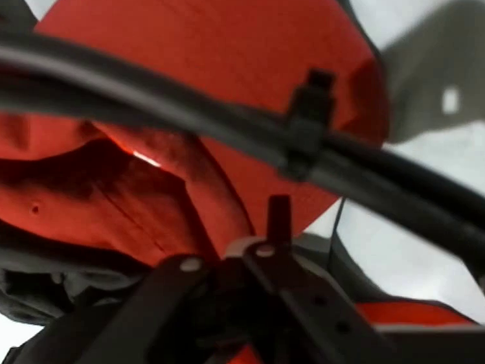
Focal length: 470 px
Looking through the camera, the surface at (216, 218) is about 18.1 centimetres away.
The distance from the camera to the surface at (227, 307) is 11.6 centimetres.
The camera depth at the surface at (427, 138) is 18.7 centimetres.
By my estimate, the surface at (265, 41) is 15.9 centimetres from the camera.
As for the surface at (482, 185) and the surface at (209, 294), the farther away is the surface at (482, 185).
From where the picture was taken, the surface at (397, 39) is about 17.0 centimetres away.
